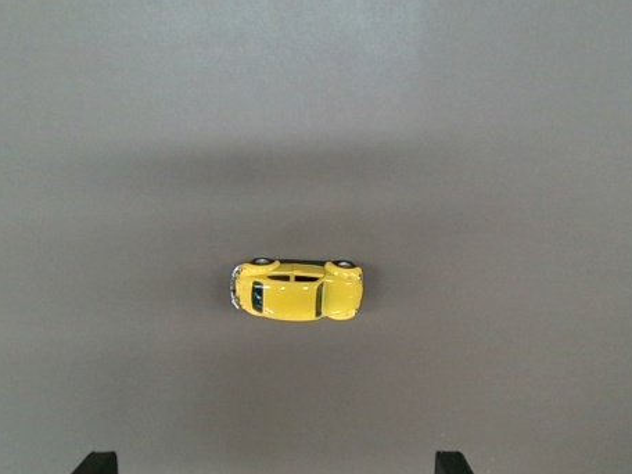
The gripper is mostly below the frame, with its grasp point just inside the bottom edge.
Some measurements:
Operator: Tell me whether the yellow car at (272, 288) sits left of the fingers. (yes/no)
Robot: yes
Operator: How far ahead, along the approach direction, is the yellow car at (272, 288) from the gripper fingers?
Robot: 0.259 meters
